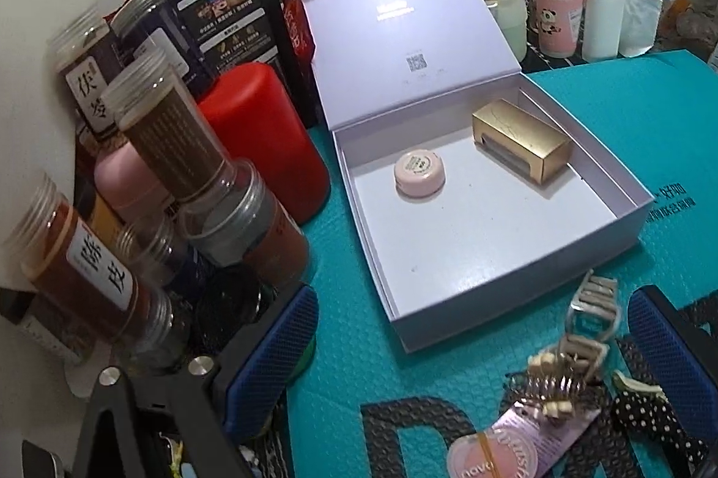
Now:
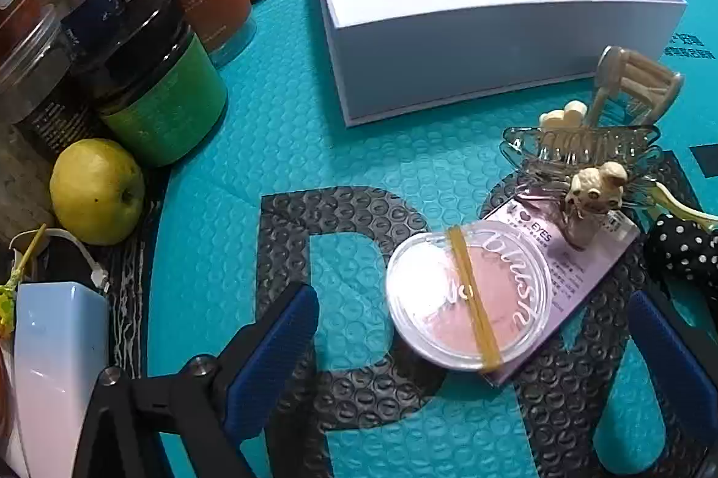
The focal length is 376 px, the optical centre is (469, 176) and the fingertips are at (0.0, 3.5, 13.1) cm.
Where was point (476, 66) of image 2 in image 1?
[490, 305]
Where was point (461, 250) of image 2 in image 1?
[485, 444]
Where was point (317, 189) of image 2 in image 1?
[396, 400]
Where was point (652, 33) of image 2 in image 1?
[623, 237]
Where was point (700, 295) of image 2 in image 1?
[648, 438]
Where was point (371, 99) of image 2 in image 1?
[421, 335]
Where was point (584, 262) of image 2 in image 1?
[561, 435]
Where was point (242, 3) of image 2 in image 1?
[303, 249]
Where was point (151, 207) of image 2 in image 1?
[277, 408]
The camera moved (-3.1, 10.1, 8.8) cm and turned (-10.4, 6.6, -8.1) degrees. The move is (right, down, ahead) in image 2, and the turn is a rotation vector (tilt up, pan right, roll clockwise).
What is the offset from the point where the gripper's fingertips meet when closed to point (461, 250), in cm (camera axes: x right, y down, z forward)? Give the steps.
Match in image 1: (485, 444)
Lens distortion: too large to triangulate
Depth by eye ≈ 12.4 cm
Right of the camera = (x - centre x) * depth / focal length = (461 - 469) * 12.4 / 376 = -0.3 cm
Down from the camera = (y - centre y) * depth / focal length = (250 - 176) * 12.4 / 376 = 2.4 cm
From the fingertips = (right, down, depth) - fingertips = (-0.3, 2.4, 12.4) - (0.0, 3.5, 13.1) = (-0.3, -1.1, -0.7) cm
Between the fingers? maybe
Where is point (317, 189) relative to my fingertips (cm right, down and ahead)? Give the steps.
Match in image 1: (396, 400)
Lens distortion: too large to triangulate
Depth by eye ≈ 16.1 cm
Right of the camera ≈ -6.9 cm
Down from the camera ≈ 0.6 cm
From the fingertips = (right, down, depth) - fingertips = (-6.9, 0.6, 16.1) - (0.0, 3.5, 13.1) = (-6.9, -2.9, 3.0) cm
Between the fingers? no
